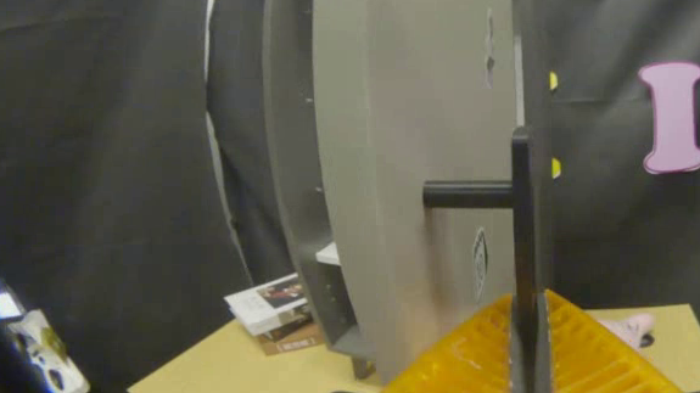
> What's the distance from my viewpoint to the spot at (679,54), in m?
0.58 meters
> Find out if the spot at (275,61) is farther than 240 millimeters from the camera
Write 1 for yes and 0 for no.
1
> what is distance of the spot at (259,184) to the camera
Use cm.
125 centimeters
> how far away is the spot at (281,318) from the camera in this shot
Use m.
0.86 meters
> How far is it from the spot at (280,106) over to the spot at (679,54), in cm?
85 centimeters
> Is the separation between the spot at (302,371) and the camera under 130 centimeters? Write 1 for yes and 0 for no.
1
